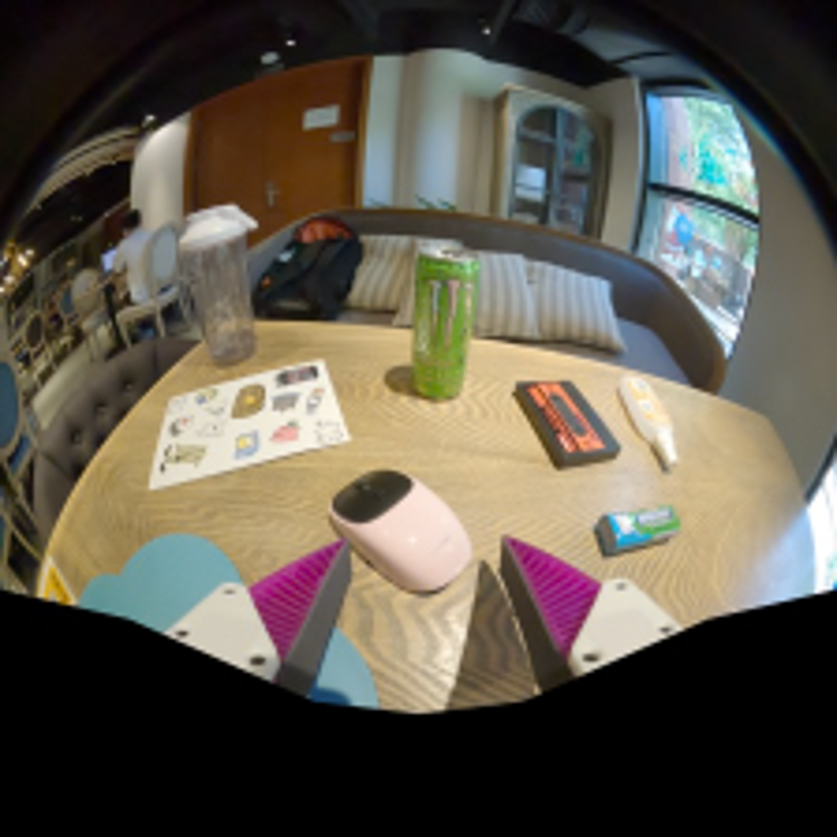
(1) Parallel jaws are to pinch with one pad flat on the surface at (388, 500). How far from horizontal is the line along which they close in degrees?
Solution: 76
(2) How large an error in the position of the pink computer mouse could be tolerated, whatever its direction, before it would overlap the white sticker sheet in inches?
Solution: 2.6
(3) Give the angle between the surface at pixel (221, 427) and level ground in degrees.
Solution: 0
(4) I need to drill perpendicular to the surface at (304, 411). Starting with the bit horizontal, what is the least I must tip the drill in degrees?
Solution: 89
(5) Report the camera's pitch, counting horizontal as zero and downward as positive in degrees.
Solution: 41
